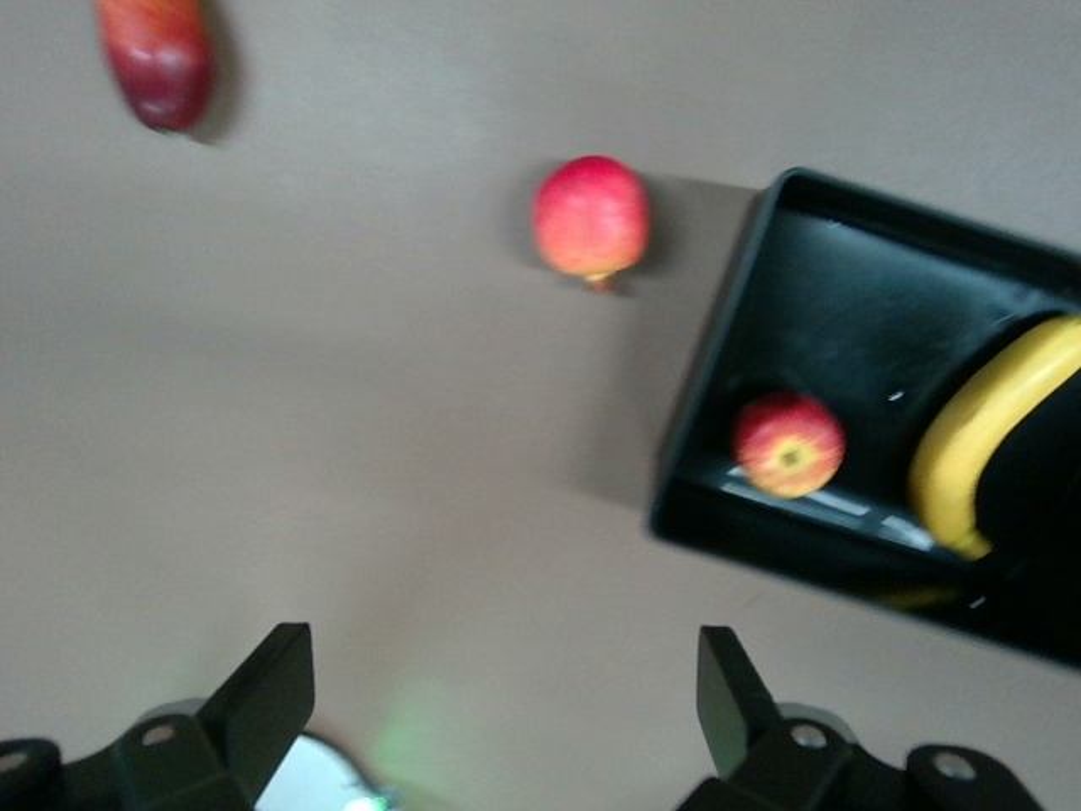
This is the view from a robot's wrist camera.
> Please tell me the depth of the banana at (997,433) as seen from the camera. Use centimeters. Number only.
44.3
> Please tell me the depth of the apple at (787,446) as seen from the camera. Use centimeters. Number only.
43.7
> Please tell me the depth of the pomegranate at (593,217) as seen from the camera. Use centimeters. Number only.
40.1
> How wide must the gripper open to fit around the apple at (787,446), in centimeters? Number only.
7.4
